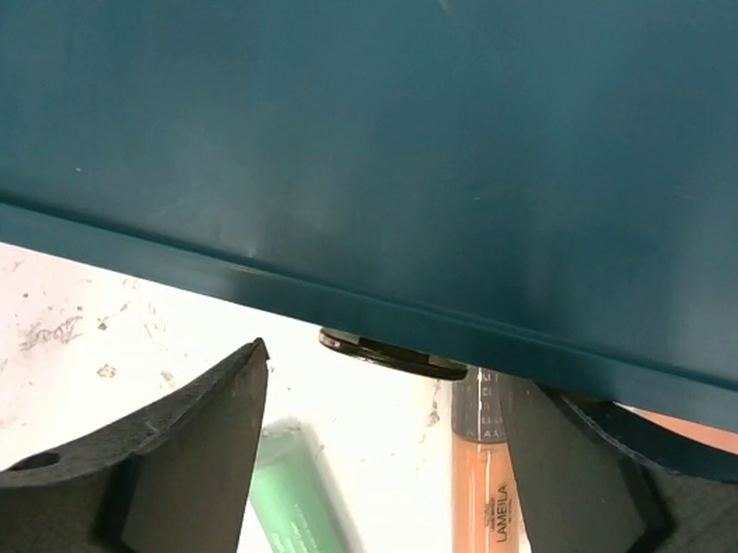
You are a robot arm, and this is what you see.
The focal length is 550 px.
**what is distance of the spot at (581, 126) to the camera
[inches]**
3.8

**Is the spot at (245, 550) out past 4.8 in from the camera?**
yes

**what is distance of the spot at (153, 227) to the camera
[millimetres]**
107

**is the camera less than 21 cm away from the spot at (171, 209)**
yes

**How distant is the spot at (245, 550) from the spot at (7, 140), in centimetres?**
25.3

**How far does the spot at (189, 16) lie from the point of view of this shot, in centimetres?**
10.2

